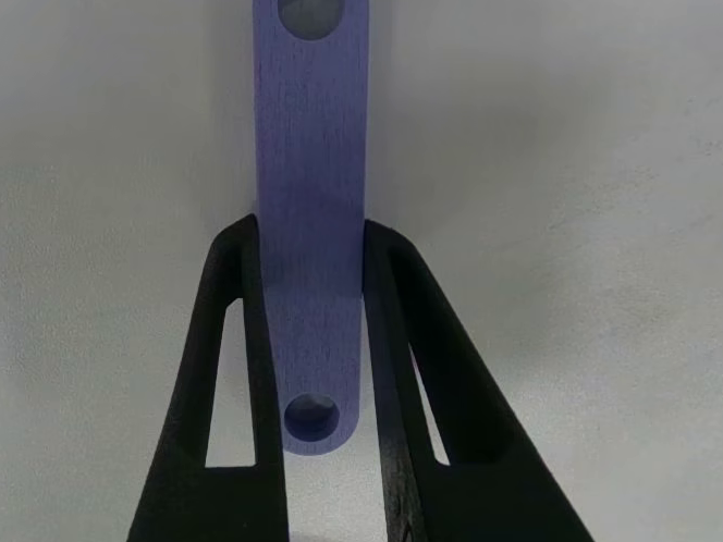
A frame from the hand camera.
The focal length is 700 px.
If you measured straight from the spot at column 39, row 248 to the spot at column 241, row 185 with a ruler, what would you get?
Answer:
Around 3.8 cm.
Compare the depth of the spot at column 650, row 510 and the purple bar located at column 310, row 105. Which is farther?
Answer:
The spot at column 650, row 510, by depth.
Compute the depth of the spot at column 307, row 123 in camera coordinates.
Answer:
About 10.6 cm from the camera.
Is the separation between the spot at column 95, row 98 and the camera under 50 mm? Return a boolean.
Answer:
False
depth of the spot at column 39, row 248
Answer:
I'd say 11.8 cm.
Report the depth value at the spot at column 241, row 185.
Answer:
Looks like 12.1 cm.
